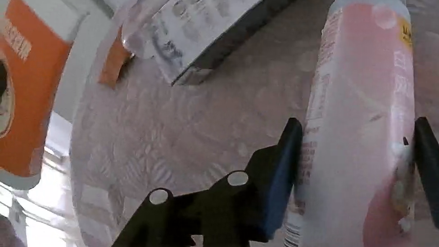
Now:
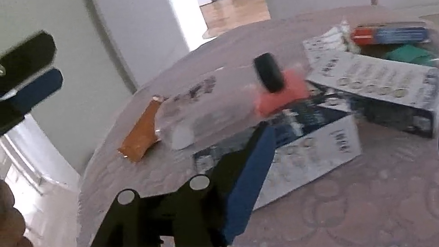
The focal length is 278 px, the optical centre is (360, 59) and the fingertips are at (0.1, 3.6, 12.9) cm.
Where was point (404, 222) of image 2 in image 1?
[421, 96]
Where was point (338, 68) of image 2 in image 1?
out of view
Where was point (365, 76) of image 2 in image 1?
out of view
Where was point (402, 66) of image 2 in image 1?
out of view
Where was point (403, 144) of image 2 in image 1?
out of view
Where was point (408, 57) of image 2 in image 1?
out of view
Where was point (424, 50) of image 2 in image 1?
out of view
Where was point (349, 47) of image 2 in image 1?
out of view
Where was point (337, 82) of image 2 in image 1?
out of view
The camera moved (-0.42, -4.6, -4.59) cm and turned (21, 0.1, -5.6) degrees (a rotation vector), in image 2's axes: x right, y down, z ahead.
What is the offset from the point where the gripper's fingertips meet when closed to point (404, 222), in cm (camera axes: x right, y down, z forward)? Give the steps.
In image 1: (421, 96)
Lens distortion: too large to triangulate
Depth: about 17.4 cm
Right of the camera: about 3.2 cm
Down from the camera: about 11.8 cm
From the fingertips = (right, down, depth) - fingertips = (3.2, 11.8, 17.4) - (0.1, 3.6, 12.9) = (3.1, 8.2, 4.5) cm
Is that point where the fingertips would close? no
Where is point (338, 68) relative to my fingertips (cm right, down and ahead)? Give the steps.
In image 1: out of view, so can't triangulate
Depth: about 27.7 cm
Right of the camera = (x - centre x) * depth / focal length = (338 - 360) * 27.7 / 278 = -2.2 cm
Down from the camera = (y - centre y) * depth / focal length = (68 - 59) * 27.7 / 278 = 0.9 cm
From the fingertips = (right, down, depth) - fingertips = (-2.2, 0.9, 27.7) - (0.1, 3.6, 12.9) = (-2.3, -2.7, 14.8) cm
Is that point where the fingertips would close? no
